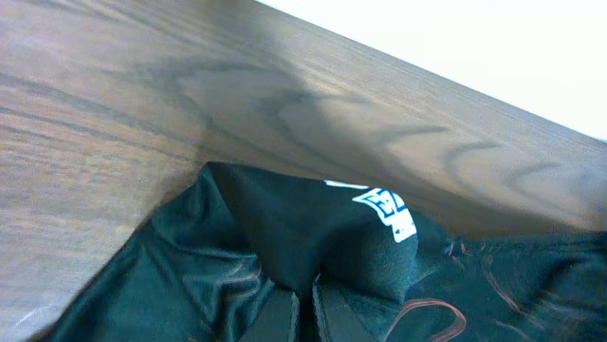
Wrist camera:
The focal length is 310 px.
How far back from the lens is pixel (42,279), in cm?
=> 19.2 centimeters.
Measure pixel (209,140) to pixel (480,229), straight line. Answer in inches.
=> 12.0 inches.
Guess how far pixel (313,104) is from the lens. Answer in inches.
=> 11.3 inches.
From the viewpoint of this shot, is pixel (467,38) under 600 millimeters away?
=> Yes.
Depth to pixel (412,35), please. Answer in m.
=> 0.308 meters.
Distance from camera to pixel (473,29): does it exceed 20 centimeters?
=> Yes.
